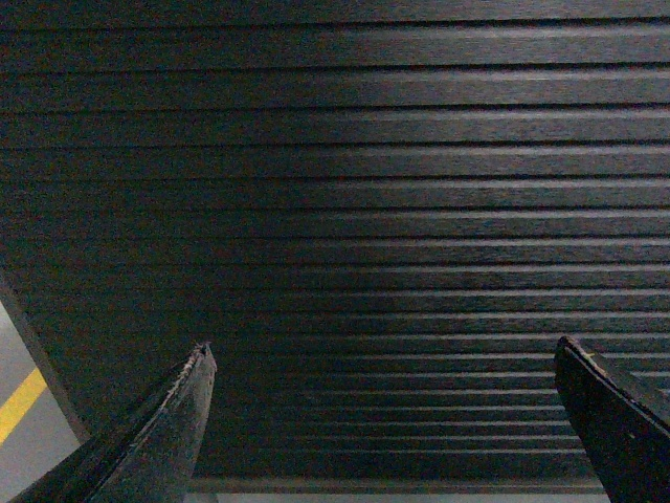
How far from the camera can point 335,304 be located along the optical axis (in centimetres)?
33.4

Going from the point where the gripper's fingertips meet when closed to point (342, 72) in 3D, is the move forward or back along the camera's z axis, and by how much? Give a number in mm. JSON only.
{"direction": "forward", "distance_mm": 147}

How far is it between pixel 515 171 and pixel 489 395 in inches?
8.37

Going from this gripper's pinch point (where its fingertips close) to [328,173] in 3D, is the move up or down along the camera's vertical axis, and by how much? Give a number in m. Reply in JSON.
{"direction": "up", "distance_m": 0.080}

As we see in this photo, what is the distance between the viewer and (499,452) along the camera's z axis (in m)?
0.42

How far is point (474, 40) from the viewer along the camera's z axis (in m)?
0.24

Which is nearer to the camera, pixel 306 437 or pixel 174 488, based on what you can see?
pixel 174 488

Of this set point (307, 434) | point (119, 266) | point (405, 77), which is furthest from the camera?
point (307, 434)

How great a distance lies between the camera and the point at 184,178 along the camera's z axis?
0.28 metres

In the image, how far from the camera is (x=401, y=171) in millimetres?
277

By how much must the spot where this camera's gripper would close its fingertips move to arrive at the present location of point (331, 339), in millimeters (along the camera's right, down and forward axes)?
(-21, 44, 251)

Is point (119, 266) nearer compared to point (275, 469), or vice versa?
point (119, 266)

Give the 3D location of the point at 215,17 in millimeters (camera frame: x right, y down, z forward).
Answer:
(-73, -135, 233)

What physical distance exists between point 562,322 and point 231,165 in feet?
0.92

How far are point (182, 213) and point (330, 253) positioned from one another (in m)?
0.11

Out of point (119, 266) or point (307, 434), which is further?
point (307, 434)

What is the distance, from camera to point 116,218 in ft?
0.98

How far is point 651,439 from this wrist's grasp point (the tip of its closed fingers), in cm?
5.3

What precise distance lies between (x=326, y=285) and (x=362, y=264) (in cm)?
3.4

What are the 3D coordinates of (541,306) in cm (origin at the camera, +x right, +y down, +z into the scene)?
(15.5, 3.7, 33.3)

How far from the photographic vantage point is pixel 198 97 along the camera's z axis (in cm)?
25.5

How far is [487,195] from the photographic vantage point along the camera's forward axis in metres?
0.29

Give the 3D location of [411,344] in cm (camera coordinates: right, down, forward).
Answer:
(5.6, 7.1, 35.4)

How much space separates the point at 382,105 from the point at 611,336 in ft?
0.87

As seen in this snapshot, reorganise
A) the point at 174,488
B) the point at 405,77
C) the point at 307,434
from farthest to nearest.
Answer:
the point at 307,434
the point at 405,77
the point at 174,488

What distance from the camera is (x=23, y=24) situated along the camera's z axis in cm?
23.9

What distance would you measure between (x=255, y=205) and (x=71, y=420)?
30.3 cm
